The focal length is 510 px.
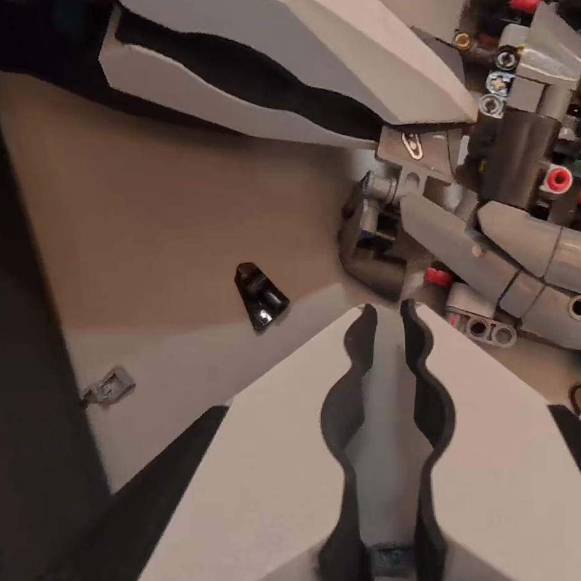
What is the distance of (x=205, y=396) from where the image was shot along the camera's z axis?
17.2 centimetres

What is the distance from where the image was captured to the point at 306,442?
84mm

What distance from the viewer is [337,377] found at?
0.329 ft

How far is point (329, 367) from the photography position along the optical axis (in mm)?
104

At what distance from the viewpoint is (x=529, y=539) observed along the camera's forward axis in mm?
61

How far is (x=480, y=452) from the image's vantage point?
77 mm

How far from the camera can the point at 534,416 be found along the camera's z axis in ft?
0.27

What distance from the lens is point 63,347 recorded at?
183 millimetres
